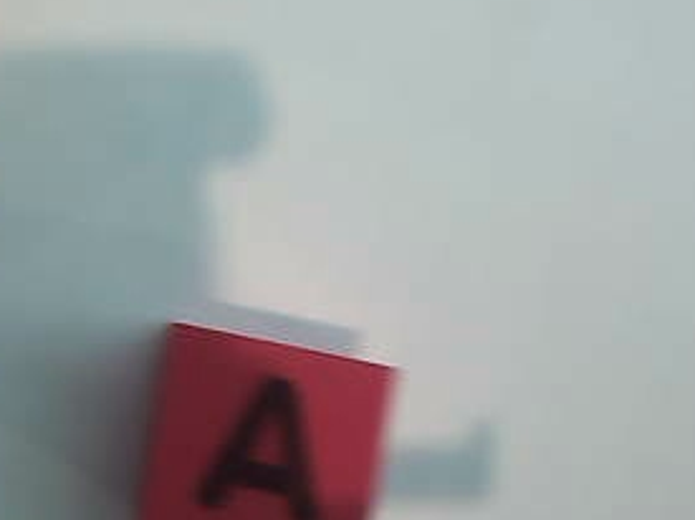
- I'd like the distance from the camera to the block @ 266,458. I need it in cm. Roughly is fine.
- Its depth is about 25cm.
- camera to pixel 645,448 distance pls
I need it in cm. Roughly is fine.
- That's 32cm.
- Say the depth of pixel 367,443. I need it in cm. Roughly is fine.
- Around 25cm.
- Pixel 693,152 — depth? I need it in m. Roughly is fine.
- 0.33m, roughly.
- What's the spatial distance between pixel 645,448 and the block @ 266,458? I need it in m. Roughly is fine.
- Roughly 0.12m.
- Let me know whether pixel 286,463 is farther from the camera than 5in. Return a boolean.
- true
